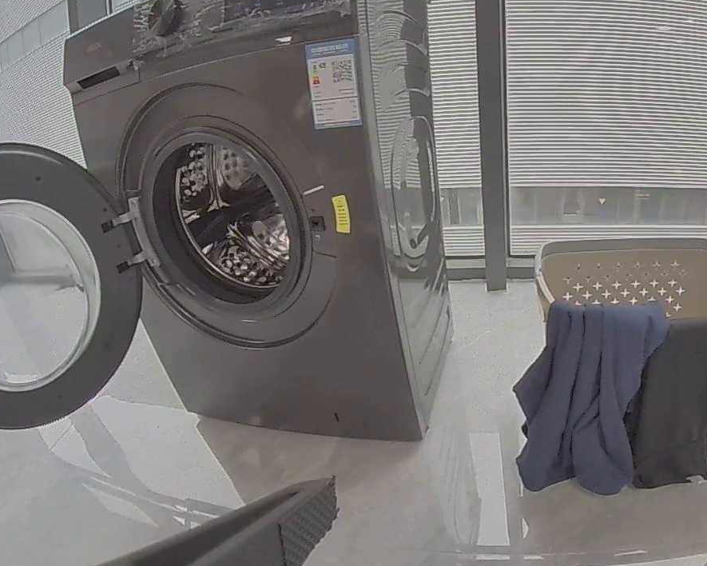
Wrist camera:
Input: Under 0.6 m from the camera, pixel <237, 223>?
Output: no
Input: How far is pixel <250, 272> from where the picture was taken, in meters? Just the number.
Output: 0.881
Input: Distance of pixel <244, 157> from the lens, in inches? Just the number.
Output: 24.3
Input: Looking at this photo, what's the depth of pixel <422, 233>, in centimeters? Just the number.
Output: 78.0
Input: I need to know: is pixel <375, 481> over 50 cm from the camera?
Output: yes
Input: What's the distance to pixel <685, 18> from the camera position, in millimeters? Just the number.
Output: 798
